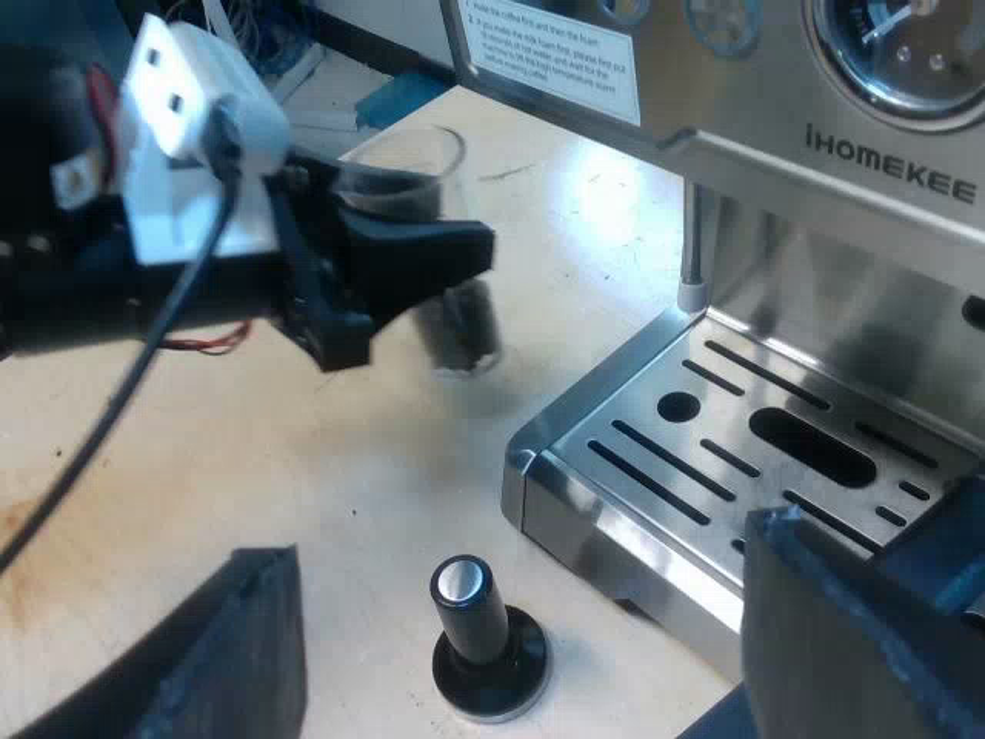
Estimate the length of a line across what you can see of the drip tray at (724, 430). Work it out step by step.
Actual span ~ 13.4 cm
Opposite edges: (612, 597), (837, 384)
Span in the image = sqrt((837 - 612)**2 + (597 - 384)**2) = 310 px
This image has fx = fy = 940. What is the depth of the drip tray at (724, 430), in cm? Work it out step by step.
Depth = focal length * actual span / span in the image = 940 * 13.4 / 310 = 40.6 cm
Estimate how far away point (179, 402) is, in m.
0.56
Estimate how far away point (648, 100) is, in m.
0.24
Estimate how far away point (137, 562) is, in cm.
48.3
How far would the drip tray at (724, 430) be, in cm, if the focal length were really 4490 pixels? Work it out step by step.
Depth = focal length * actual span / span in the image = 4490 * 13.4 / 310 = 194.1 cm
